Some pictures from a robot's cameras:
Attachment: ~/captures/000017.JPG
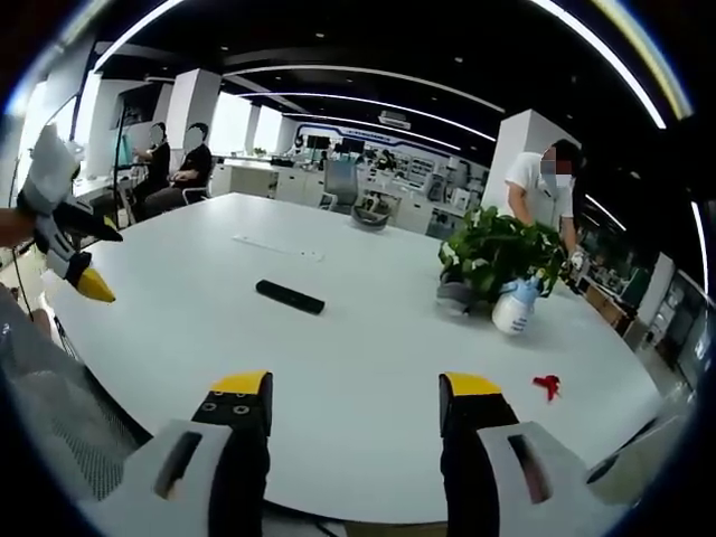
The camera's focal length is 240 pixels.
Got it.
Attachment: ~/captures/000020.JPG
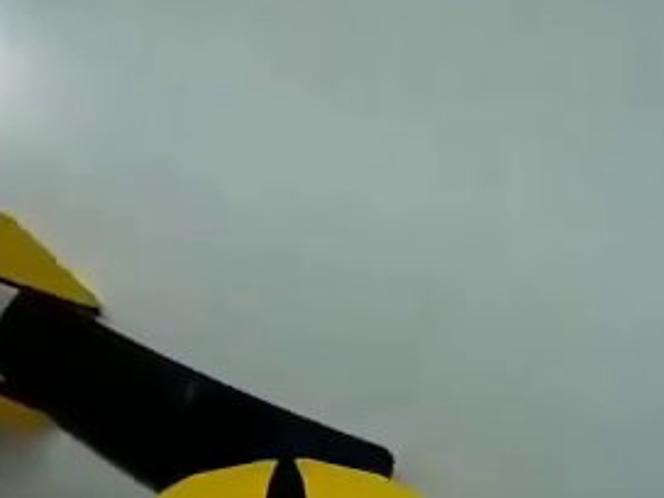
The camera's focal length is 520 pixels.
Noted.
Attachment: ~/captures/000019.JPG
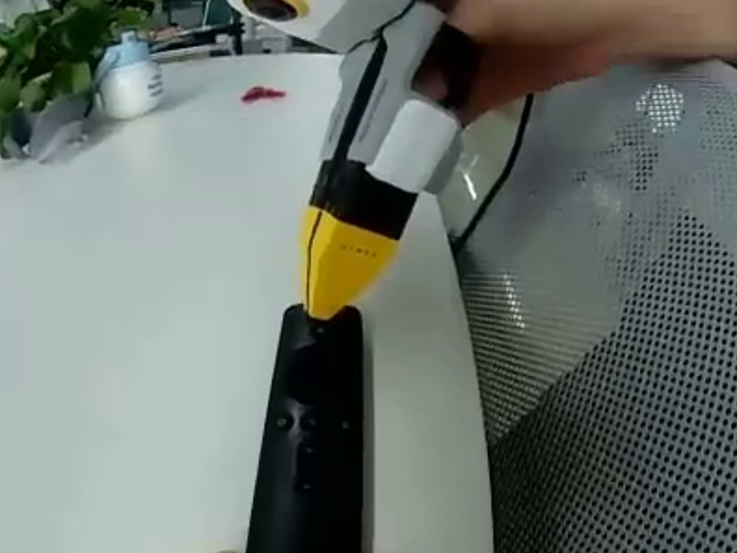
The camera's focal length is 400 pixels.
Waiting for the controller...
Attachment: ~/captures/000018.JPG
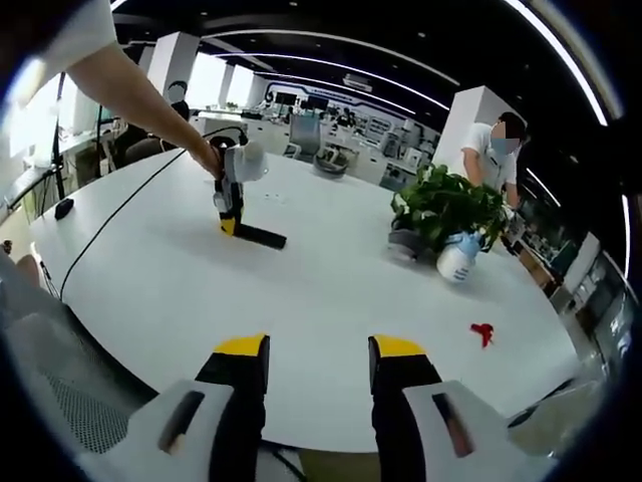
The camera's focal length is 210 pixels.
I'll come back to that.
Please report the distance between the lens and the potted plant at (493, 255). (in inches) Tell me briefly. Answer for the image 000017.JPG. 20.1 inches, roughly.
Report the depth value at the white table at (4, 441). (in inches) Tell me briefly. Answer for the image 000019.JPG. It's about 4.5 inches away.
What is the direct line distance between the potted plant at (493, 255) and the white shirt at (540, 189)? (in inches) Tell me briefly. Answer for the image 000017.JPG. They're about 36.9 inches apart.
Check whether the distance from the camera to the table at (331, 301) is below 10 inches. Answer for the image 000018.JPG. No.
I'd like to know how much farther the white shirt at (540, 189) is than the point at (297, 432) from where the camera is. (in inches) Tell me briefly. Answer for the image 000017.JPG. 29.3 inches more distance.
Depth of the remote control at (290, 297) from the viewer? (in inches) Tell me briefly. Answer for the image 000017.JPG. Estimated at 18.6 inches.
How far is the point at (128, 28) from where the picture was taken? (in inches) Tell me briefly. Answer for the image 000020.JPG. Around 9.6 inches.
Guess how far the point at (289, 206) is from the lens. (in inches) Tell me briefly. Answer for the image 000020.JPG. Approximately 7.0 inches.
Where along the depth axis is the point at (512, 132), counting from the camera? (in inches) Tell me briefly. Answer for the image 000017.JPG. I'd say 83.9 inches.
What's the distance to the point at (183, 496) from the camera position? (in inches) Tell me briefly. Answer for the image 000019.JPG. I'd say 4.7 inches.
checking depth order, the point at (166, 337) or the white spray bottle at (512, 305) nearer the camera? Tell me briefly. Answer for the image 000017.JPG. The point at (166, 337) is closer to the camera.
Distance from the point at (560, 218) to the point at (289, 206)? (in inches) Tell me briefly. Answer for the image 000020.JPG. It comes to 3.6 inches.
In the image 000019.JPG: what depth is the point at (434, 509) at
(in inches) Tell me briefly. It's 5.2 inches away.
